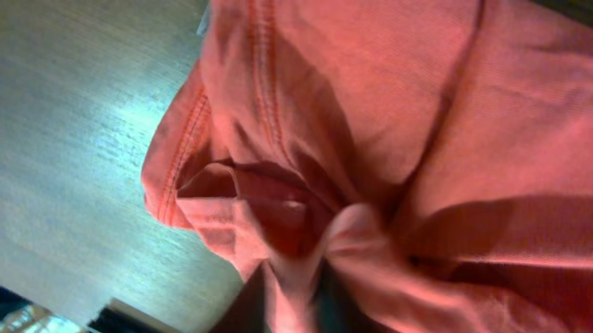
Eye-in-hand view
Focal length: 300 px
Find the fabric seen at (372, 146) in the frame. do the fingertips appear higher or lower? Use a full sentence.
The fingertips are lower in the frame.
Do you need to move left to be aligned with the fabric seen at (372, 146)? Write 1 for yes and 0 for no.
0
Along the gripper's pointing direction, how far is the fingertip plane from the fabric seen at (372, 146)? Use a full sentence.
Ignoring sideways offset, the fabric seen at (372, 146) is ahead of the fingertips along the gripper's pointing direction by 2 inches.
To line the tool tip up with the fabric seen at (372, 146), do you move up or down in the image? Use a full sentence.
To aim directly at the fabric seen at (372, 146), the end effector must shift, in its own camera frame, up.
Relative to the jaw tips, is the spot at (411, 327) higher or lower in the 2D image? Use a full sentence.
The spot at (411, 327) is lower in the 2D image.
